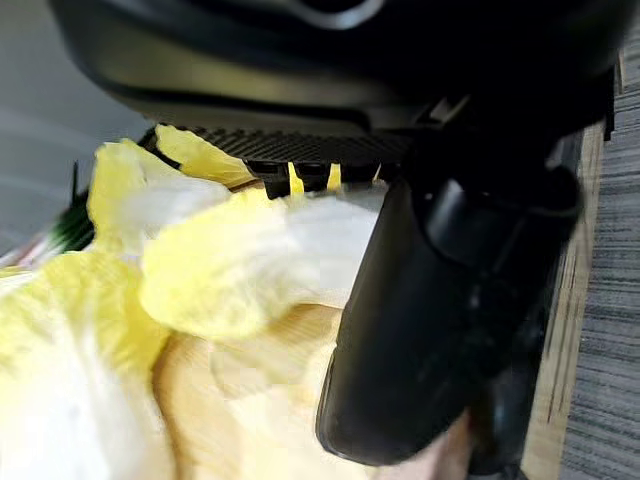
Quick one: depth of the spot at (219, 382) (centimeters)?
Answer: 16.6
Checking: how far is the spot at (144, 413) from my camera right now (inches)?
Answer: 5.9
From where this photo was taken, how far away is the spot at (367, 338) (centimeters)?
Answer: 6.6
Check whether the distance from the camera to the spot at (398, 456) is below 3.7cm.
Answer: no
